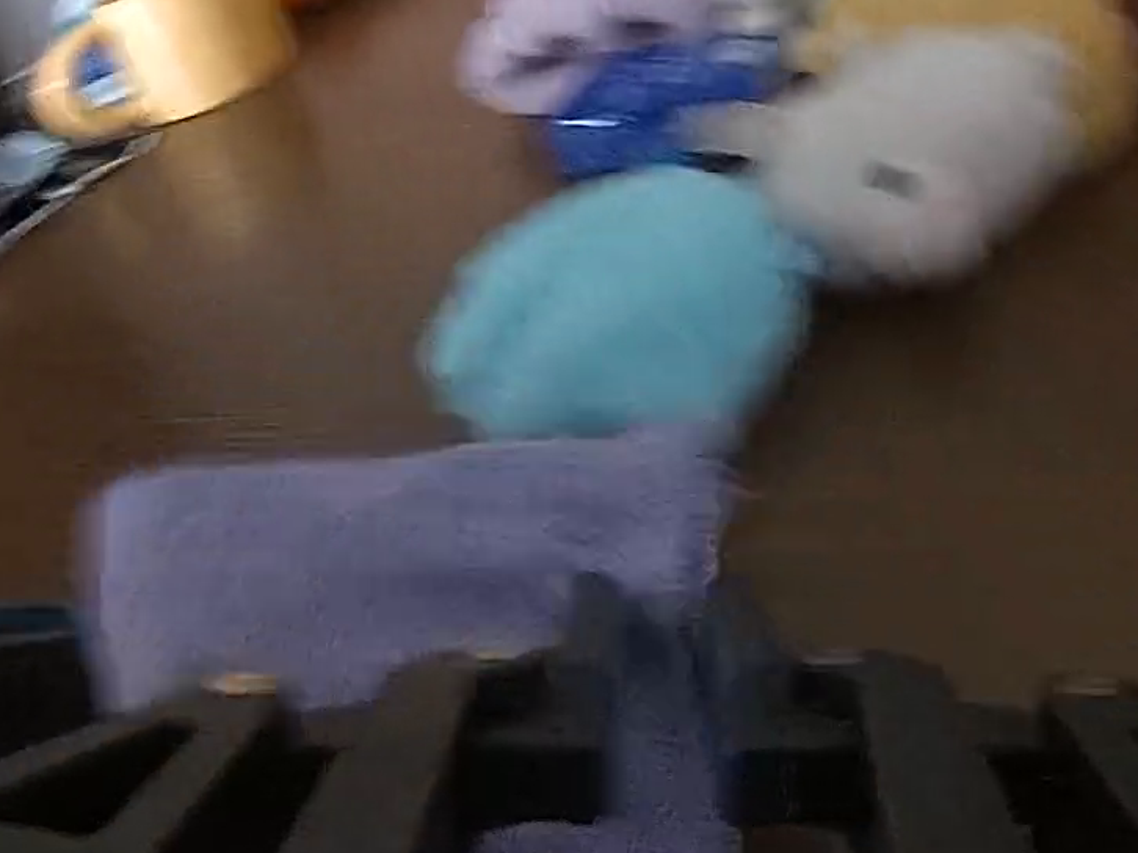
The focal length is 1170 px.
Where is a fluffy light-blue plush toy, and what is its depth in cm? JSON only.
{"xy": [648, 294], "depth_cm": 24.2}
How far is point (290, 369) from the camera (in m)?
0.327
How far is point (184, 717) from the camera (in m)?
0.081
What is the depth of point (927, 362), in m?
0.251
